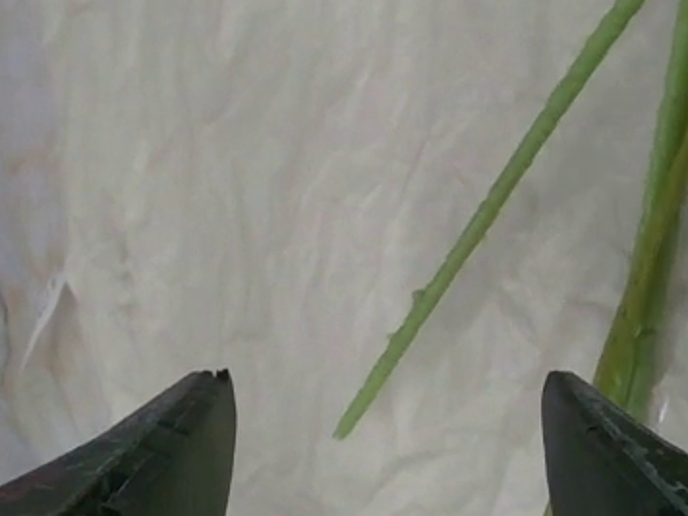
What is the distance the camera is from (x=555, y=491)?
0.440ft

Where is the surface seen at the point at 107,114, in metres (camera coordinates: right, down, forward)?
(-0.101, -0.061, 0.368)

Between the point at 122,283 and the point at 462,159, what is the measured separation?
0.19 meters

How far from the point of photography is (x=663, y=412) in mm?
189

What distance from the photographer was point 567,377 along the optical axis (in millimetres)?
139

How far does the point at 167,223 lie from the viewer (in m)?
0.34

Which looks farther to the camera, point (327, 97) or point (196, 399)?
point (327, 97)

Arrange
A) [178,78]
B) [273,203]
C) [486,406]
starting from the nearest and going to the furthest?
[486,406] < [273,203] < [178,78]

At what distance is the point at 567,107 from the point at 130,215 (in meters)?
0.22

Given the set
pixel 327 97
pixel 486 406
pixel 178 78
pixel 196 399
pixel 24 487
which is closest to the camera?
pixel 24 487

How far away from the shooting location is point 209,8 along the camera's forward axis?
1.003 ft

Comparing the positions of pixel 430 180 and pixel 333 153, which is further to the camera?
pixel 333 153

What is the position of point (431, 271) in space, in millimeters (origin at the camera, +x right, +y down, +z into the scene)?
(26, 4, 239)

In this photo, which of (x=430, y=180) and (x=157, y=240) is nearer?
(x=430, y=180)

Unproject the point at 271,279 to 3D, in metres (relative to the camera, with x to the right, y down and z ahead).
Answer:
(-0.025, 0.007, 0.294)

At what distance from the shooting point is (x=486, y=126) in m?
0.22

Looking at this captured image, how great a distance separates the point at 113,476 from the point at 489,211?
0.15m

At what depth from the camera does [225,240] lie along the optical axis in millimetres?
313

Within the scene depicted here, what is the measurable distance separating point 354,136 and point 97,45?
167 mm

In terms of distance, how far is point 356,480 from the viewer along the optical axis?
271 millimetres

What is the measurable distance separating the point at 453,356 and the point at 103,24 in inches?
8.83

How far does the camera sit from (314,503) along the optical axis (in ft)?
0.94
